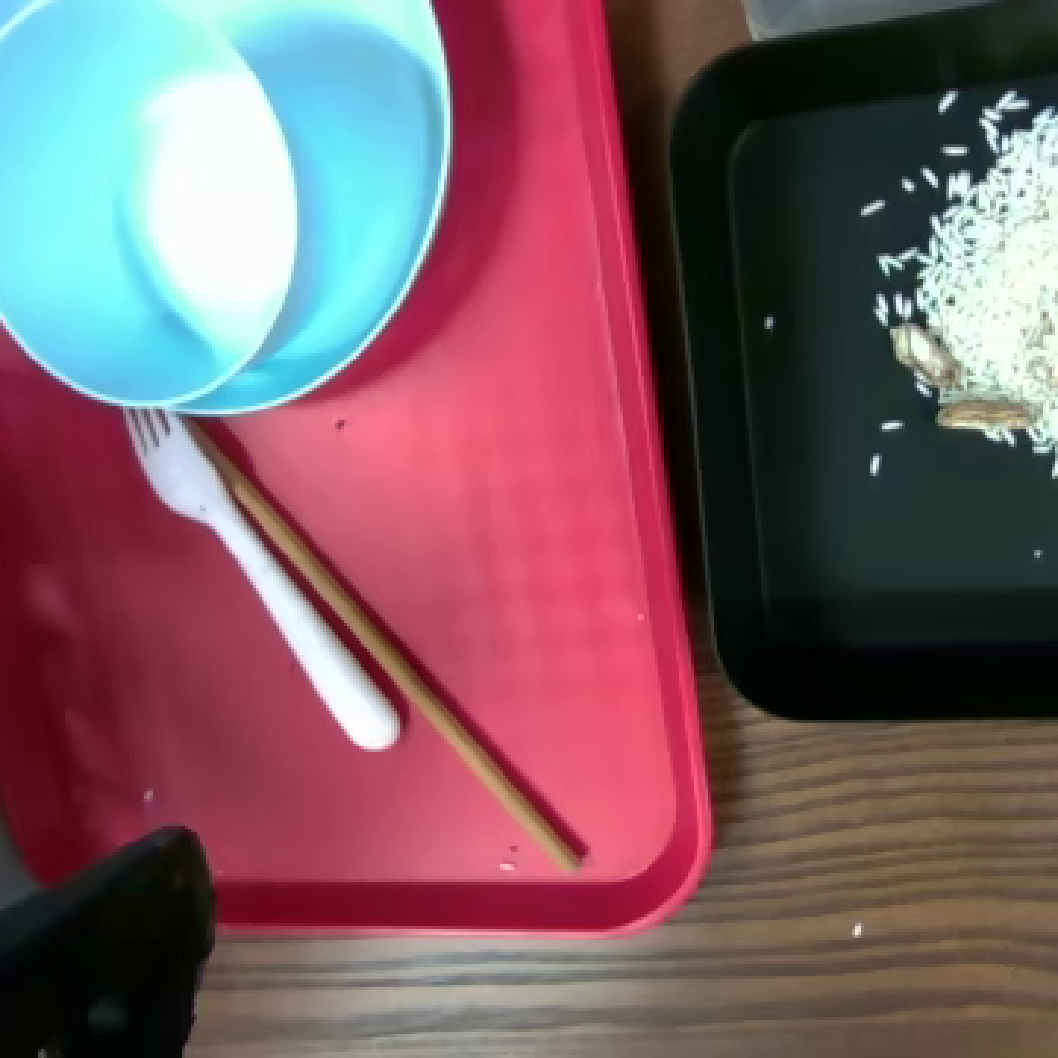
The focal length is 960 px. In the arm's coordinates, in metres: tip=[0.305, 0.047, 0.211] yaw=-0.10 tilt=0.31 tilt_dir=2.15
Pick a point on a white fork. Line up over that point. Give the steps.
White fork: at (189, 486)
Spot straight below the gripper: (803, 510)
Gap right in the picture ≈ -0.216 m
Gap up in the picture ≈ 0.001 m
Picture right, in the arm's axes = (cos(yaw), sin(yaw)) = (cos(-0.10), sin(-0.10)) = (0.995, -0.100)
Picture up, in the arm's axes = (-sin(yaw), cos(yaw)) = (0.100, 0.995)
Move = gap right × picture right + gap up × picture up = -0.216 × (0.995, -0.100) + 0.001 × (0.100, 0.995) = (-0.215, 0.023) m
New position = tip + move = (0.305, 0.047) + (-0.215, 0.023) = (0.090, 0.070) m
Length of the move = √((-0.215)² + 0.023²) = 0.216 m
Lined up to begin with (within 0.02 m)? 0.216 ≥ 0.02, so no
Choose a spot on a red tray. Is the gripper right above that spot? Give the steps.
Red tray: at (462, 468)
Spot straight below the gripper: (803, 510)
Gap right in the picture ≈ -0.116 m
Gap up in the picture ≈ 0.010 m
Picture right, in the arm's axes = (cos(yaw), sin(yaw)) = (cos(-0.10), sin(-0.10)) = (0.995, -0.100)
Picture up, in the arm's axes = (-sin(yaw), cos(yaw)) = (0.100, 0.995)
Move = gap right × picture right + gap up × picture up = -0.116 × (0.995, -0.100) + 0.010 × (0.100, 0.995) = (-0.114, 0.022) m
New position = tip + move = (0.305, 0.047) + (-0.114, 0.022) = (0.191, 0.069) m
Length of the move = √((-0.114)² + 0.022²) = 0.116 m
Lined up (within 0.02 m)? 0.116 ≥ 0.02, so no
